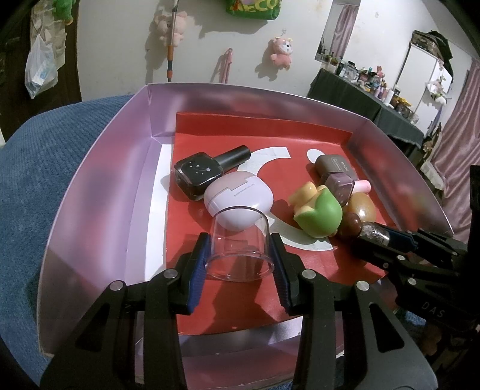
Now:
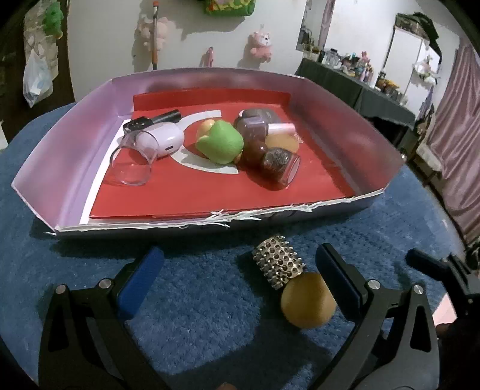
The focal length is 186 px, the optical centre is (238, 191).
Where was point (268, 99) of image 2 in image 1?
[331, 137]
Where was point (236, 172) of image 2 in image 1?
[331, 247]
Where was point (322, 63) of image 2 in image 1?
[340, 76]
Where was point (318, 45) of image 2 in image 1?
[334, 55]
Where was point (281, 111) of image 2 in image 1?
[343, 153]
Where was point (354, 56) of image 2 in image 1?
[370, 71]
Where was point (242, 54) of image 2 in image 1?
[261, 59]
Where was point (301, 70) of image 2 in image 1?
[318, 80]
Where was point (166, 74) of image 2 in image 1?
[227, 91]
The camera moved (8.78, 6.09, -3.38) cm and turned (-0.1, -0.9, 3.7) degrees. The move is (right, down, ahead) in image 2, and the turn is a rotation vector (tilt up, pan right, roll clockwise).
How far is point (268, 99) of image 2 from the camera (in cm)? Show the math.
Same point in image 1: (331, 137)
Lens distortion: too large to triangulate
Depth by eye ≈ 27.5 cm
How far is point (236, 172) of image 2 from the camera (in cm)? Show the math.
Same point in image 1: (331, 247)
Lens distortion: too large to triangulate
Depth by eye ≈ 17.6 cm
